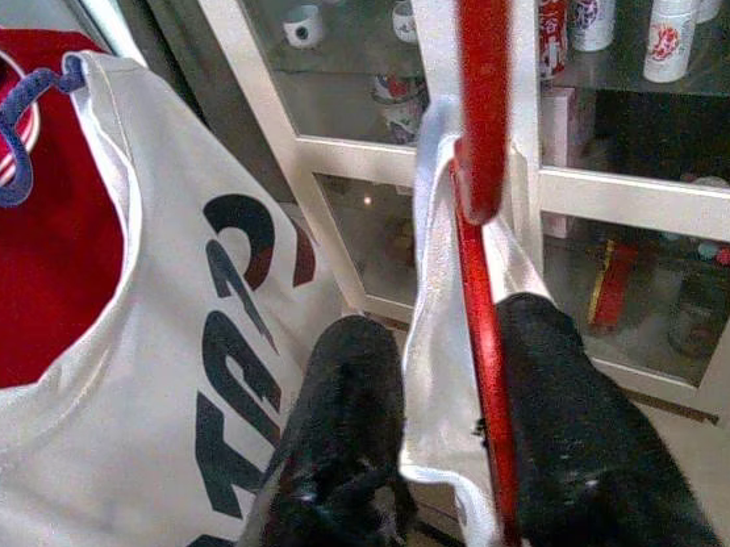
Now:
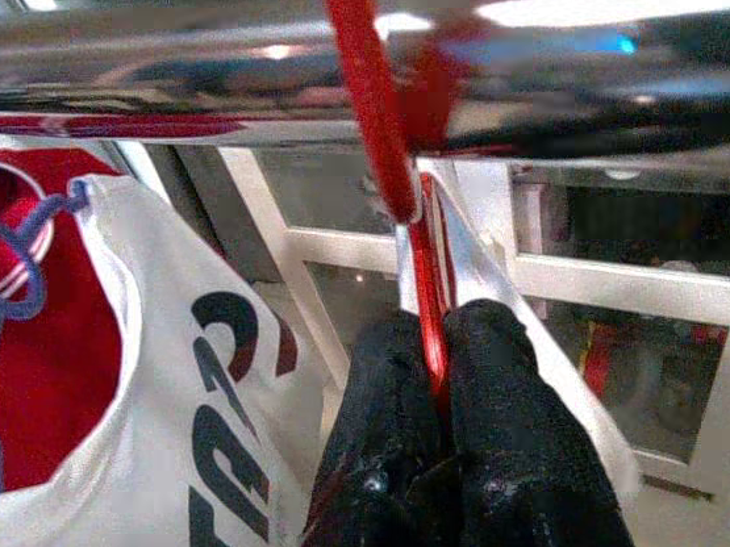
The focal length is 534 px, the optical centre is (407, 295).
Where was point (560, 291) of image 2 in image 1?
[582, 207]
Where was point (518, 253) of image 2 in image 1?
[542, 165]
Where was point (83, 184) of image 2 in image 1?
[78, 60]
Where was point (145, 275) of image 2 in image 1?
[149, 170]
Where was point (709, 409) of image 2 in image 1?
[726, 334]
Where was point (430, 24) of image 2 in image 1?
out of view
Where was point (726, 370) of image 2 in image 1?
out of view
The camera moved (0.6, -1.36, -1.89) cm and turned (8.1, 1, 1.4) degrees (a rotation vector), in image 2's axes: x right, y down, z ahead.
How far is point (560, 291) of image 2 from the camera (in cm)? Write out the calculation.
In image 1: (582, 207)
Lens distortion: small
Corrected for the turn = (582, 207) rotated by (-8.1, -1, -1.4) degrees = (568, 280)
Disparity in y = 280 - 291 = -11 px
Pixels from centre = 280 - 295 = -15 px
Depth = (focal length * move down - pixels from centre * move ahead) / disparity = (534 * (-1.36) - (-15) * (-1.89)) / (-11) = (-726.24 - 28.35) / (-11) = -754.59 / (-11) = 68.6 cm
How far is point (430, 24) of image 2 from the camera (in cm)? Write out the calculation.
In image 1: out of view, so can't triangulate
Depth: about 6.9 cm
